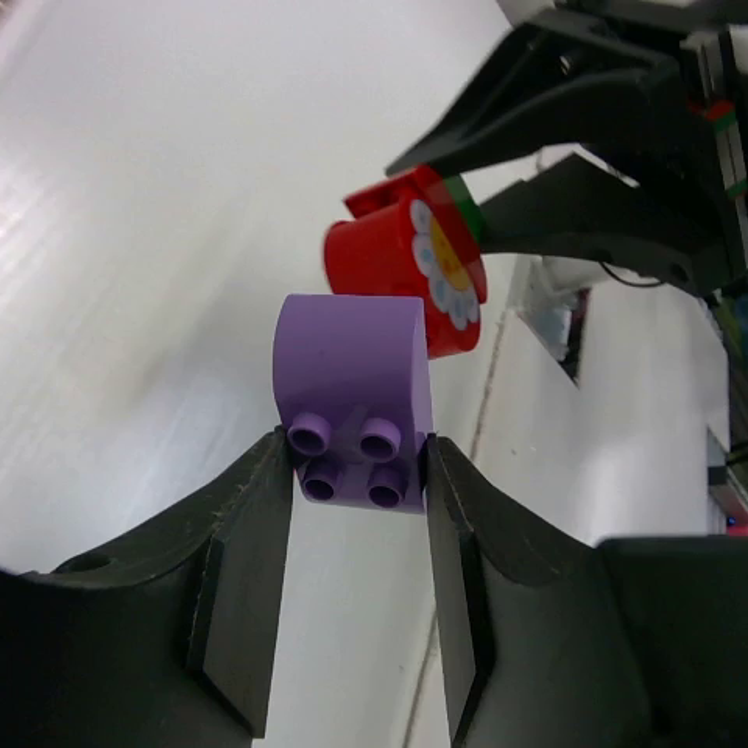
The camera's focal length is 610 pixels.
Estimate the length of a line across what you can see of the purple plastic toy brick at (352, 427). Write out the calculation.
Real size ≈ 5.2 cm
Opposite edges: (352, 296), (352, 505)
Size in the image = 505 - 296 = 209 px
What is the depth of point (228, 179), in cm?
33.8
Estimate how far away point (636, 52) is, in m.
0.168
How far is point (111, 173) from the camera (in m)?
0.287
